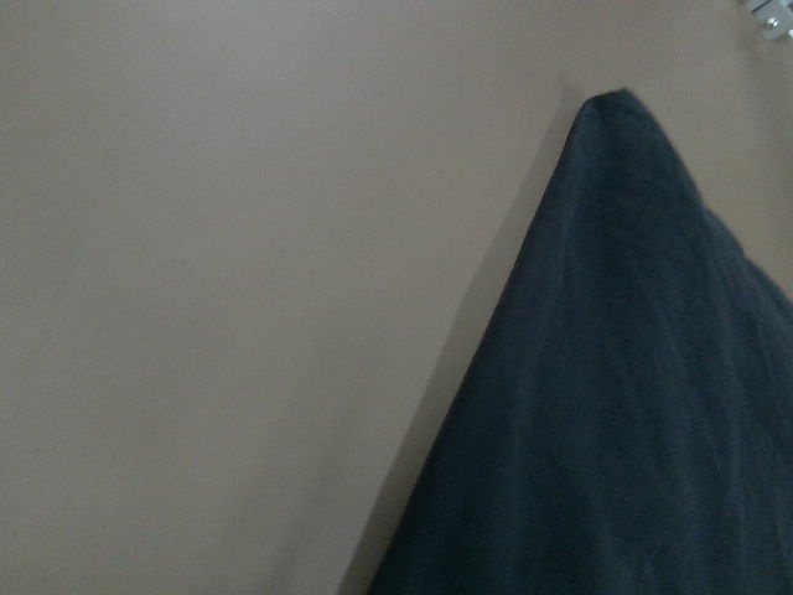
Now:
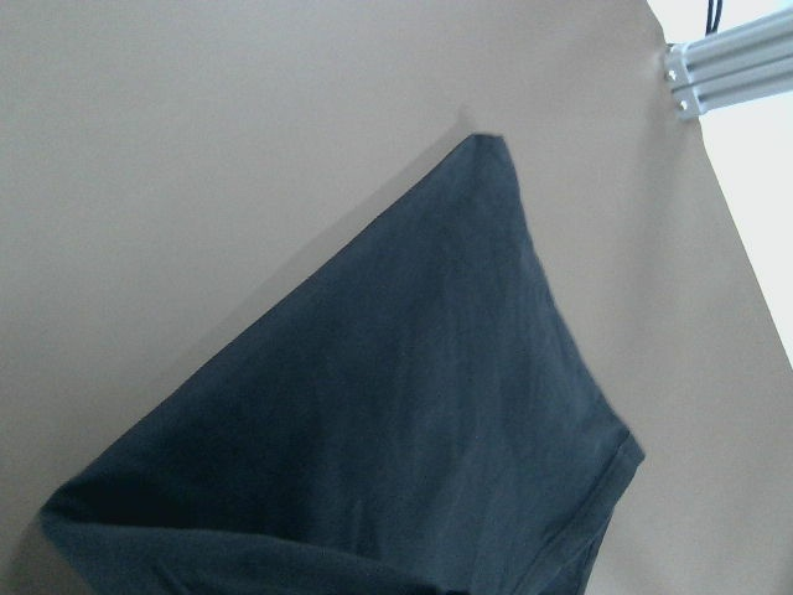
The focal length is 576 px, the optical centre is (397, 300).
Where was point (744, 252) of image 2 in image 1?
out of view
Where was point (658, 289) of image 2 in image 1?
out of view
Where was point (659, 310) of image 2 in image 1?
out of view
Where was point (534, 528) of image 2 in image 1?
out of view
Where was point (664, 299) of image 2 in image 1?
out of view
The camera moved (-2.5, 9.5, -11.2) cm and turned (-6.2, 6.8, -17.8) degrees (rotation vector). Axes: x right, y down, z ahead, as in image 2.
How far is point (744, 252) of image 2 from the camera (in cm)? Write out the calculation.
In image 1: out of view, so can't triangulate
Estimated depth ≈ 65.4 cm
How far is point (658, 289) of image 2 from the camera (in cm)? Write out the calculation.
In image 1: out of view, so can't triangulate
Estimated depth ≈ 54.4 cm
